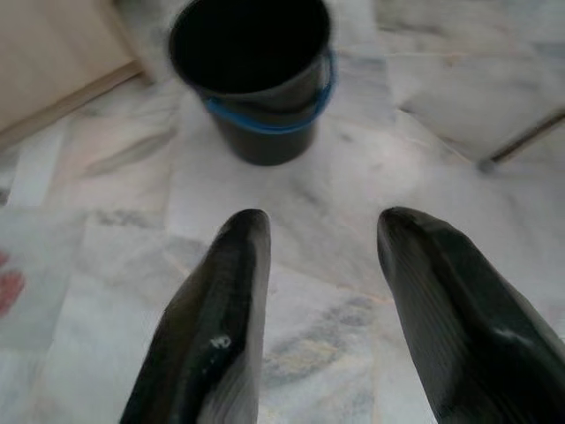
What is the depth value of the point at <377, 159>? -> The point at <377, 159> sits about 0.825 m away.
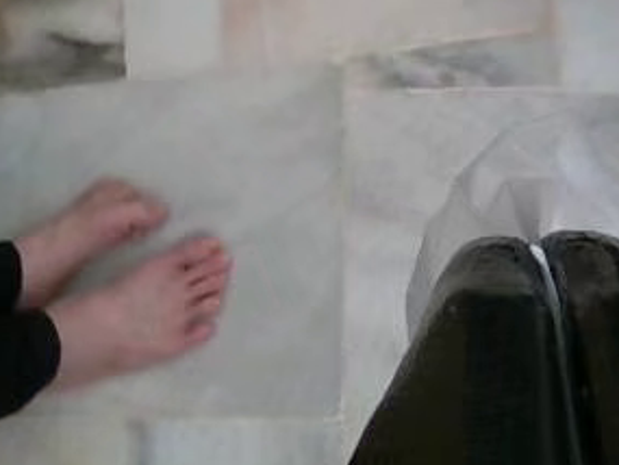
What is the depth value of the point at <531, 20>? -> The point at <531, 20> sits about 0.742 m away.
